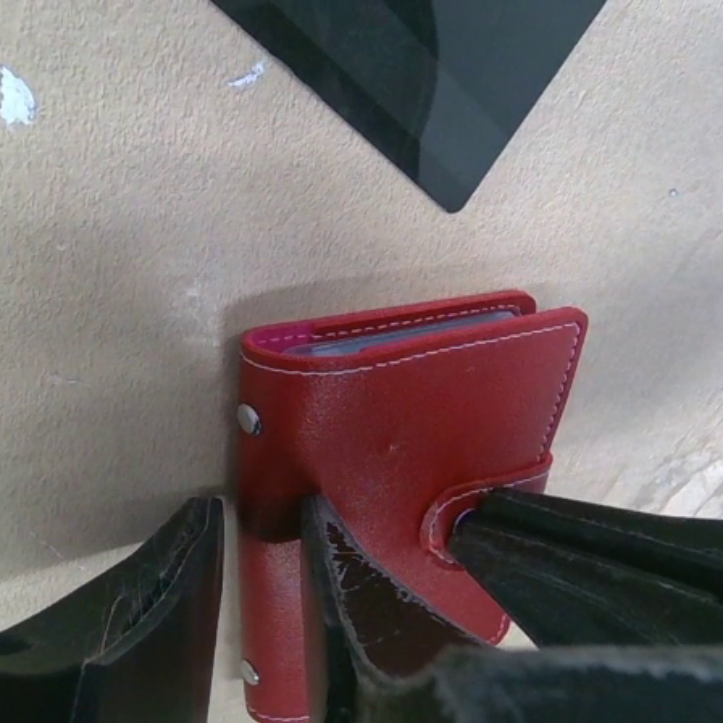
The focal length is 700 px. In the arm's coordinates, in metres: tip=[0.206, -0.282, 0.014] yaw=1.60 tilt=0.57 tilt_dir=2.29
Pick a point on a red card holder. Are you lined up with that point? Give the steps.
Red card holder: pixel (402, 426)
Spot straight below the gripper: (260, 511)
Error right in the image ≈ 0.029 m
Error up in the image ≈ 0.018 m
Image right, in the arm's axes = (cos(yaw), sin(yaw)) = (cos(1.60), sin(1.60)) = (-0.029, 1.000)
Image up, in the arm's axes = (-sin(yaw), cos(yaw)) = (-1.000, -0.029)
Move = error right × image right + error up × image up = 0.029 × (-0.029, 1.000) + 0.018 × (-1.000, -0.029) = (-0.019, 0.028) m
Target = tip + move = (0.206, -0.282) + (-0.019, 0.028) = (0.187, -0.254) m
Distance to move = √((-0.019)² + 0.028²) = 0.034 m
Lined up (within 0.02 m)? 0.034 ≥ 0.02, so no
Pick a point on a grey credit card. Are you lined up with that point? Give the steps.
Grey credit card: pixel (349, 346)
Spot straight below the gripper: (260, 511)
Error right in the image ≈ 0.019 m
Error up in the image ≈ 0.035 m
Image right, in the arm's axes = (cos(yaw), sin(yaw)) = (cos(1.60), sin(1.60)) = (-0.029, 1.000)
Image up, in the arm's axes = (-sin(yaw), cos(yaw)) = (-1.000, -0.029)
Move = error right × image right + error up × image up = 0.019 × (-0.029, 1.000) + 0.035 × (-1.000, -0.029) = (-0.036, 0.018) m
Target = tip + move = (0.206, -0.282) + (-0.036, 0.018) = (0.170, -0.264) m
Distance to move = √((-0.036)² + 0.018²) = 0.040 m
Lined up (within 0.02 m)? 0.040 ≥ 0.02, so no
